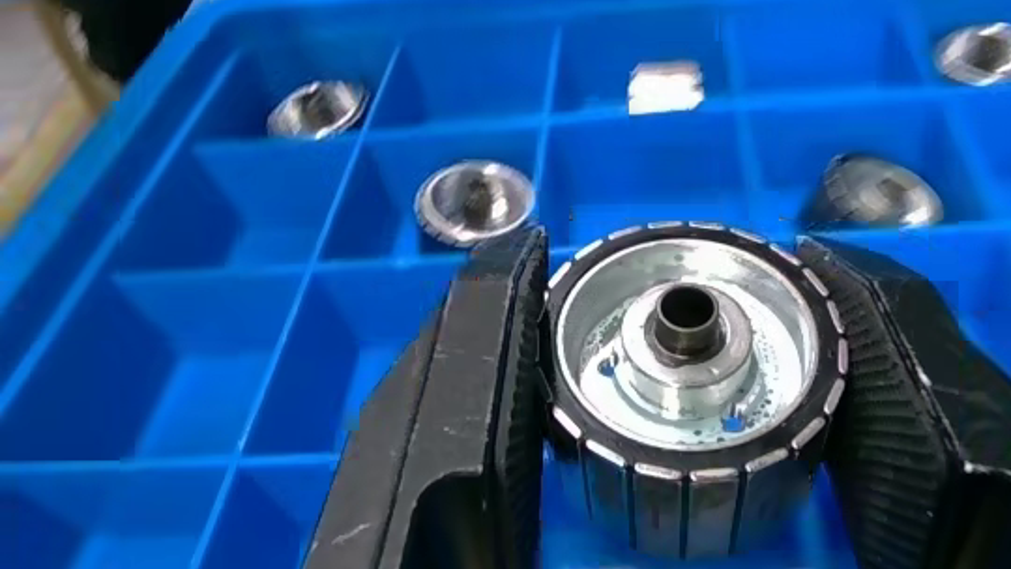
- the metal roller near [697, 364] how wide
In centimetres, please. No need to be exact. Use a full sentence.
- The real-world width of the metal roller near [697, 364] is close to 3 centimetres.
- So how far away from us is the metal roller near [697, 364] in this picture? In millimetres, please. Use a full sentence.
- From the lens, the metal roller near [697, 364] is about 78 millimetres away.
